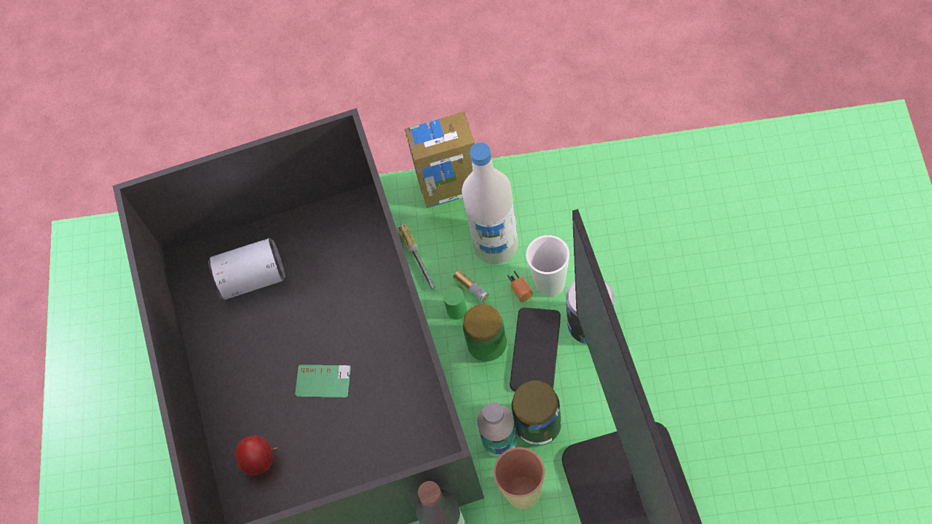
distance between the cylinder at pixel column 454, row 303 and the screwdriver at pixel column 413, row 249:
0.15 m.
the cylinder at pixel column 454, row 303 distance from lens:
1.97 m.
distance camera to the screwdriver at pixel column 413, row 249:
2.07 m.
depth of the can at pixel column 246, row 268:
2.02 m.
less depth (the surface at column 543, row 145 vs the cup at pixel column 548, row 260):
The cup at pixel column 548, row 260.
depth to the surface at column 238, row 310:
2.06 m.
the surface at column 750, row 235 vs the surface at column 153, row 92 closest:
The surface at column 750, row 235.
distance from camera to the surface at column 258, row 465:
1.89 m.
